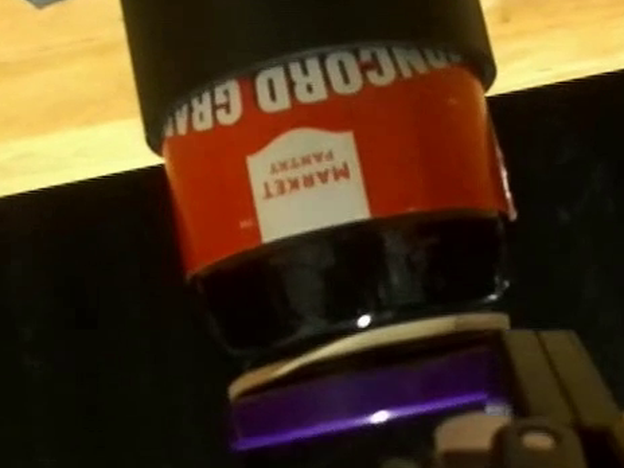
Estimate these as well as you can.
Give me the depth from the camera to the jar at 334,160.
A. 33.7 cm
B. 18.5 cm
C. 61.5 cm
B
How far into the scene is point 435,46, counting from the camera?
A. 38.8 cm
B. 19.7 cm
B
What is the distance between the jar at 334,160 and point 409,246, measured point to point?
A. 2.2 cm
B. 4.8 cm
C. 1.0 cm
A
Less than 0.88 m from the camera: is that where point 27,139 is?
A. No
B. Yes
B
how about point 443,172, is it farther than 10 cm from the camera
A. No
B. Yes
B
